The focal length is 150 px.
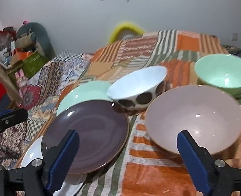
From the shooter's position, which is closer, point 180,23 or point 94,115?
point 94,115

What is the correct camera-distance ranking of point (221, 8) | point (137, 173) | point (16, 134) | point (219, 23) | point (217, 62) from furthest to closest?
point (219, 23), point (221, 8), point (16, 134), point (217, 62), point (137, 173)

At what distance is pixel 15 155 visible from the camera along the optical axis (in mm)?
578

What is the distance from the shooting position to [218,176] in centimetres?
6.0

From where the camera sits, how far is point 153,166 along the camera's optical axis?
209mm

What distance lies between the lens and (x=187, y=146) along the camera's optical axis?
0.091m

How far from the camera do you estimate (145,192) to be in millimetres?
190

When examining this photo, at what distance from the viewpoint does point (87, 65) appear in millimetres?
808

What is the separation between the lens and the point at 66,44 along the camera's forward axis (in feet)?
5.303

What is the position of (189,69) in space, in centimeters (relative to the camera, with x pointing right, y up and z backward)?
(18.3, 7.6, -36.1)

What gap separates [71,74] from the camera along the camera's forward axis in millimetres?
846

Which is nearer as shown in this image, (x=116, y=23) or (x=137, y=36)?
(x=137, y=36)

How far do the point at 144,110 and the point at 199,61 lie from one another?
0.596 feet

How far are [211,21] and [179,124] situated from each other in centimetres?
156.8

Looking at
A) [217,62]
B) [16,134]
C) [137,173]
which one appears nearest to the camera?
[137,173]

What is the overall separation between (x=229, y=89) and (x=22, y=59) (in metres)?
1.656

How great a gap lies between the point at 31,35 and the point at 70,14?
1.697 feet

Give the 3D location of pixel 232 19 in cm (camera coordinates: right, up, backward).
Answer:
(124.5, 87.8, -114.1)

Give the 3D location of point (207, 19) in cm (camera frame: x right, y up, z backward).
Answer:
(91.1, 82.6, -123.1)

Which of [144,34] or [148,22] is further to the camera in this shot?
[148,22]

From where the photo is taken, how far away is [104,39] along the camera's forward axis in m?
1.549

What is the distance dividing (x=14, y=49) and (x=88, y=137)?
5.601 ft

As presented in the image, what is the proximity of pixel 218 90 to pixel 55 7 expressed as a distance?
174.7 cm
